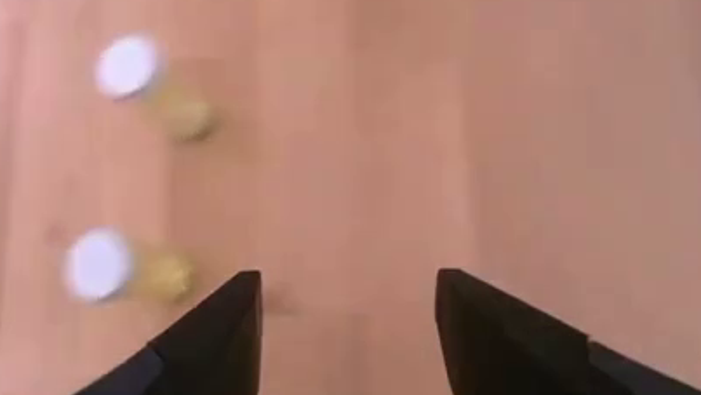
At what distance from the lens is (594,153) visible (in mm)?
227

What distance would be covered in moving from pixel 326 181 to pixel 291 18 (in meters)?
0.084

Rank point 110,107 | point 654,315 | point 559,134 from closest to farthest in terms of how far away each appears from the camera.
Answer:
1. point 654,315
2. point 559,134
3. point 110,107

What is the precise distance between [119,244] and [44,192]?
0.112 meters

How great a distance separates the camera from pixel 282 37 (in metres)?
0.268

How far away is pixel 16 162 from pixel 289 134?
0.151 meters

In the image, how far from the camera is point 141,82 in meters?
0.205

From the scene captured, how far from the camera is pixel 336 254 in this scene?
23.8cm

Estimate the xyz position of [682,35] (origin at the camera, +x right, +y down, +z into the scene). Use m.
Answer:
(0.130, -0.064, 0.231)

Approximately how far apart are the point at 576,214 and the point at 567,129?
0.114 feet

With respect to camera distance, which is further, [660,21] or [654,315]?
[660,21]

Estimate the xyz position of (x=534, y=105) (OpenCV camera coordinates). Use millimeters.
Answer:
(75, -38, 236)

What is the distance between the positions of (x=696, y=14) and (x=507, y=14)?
0.071 m

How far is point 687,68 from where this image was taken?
0.745 feet

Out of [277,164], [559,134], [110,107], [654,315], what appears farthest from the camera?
[110,107]

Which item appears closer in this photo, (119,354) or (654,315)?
(654,315)

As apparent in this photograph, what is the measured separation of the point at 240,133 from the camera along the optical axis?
0.261 metres

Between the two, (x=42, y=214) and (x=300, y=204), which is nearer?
(x=300, y=204)

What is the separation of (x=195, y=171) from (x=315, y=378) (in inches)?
4.31

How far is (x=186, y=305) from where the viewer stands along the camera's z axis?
0.810ft

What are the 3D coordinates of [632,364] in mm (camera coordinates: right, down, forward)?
(35, 21, 72)

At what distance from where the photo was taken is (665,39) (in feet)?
0.760

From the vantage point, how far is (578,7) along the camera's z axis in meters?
0.242
